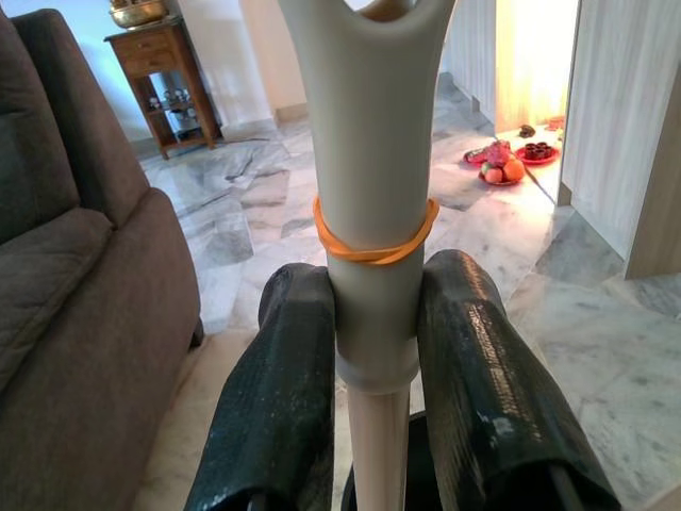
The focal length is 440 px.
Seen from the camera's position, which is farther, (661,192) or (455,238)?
(455,238)

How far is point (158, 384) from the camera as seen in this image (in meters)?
0.862

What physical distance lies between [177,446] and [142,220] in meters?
0.497

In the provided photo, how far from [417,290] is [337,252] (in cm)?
2.1

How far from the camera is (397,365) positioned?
0.334 ft

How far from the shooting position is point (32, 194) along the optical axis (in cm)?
77.1

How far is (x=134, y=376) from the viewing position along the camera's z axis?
0.792 meters

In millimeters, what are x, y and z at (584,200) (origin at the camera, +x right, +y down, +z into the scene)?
(688, -147, 1233)

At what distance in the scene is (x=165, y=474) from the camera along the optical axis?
0.903 meters

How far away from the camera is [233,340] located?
1195 millimetres

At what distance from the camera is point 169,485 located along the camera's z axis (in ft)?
2.894

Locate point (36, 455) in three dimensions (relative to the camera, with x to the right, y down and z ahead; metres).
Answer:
(-0.391, 0.259, 0.555)

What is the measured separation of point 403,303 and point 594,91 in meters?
1.247

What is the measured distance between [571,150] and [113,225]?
120.4cm

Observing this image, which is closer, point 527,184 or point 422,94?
point 422,94

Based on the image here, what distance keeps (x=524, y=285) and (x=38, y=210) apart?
3.578ft

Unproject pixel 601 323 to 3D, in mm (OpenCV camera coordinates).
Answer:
(591, 162, 989)

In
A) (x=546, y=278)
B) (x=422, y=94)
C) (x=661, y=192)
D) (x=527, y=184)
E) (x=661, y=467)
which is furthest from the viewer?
(x=527, y=184)

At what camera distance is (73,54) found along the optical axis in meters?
0.833

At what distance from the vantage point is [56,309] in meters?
0.677

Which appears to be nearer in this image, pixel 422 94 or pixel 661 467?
pixel 422 94

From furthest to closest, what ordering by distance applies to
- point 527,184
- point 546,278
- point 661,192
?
1. point 527,184
2. point 546,278
3. point 661,192

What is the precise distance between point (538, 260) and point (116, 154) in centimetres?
107.5
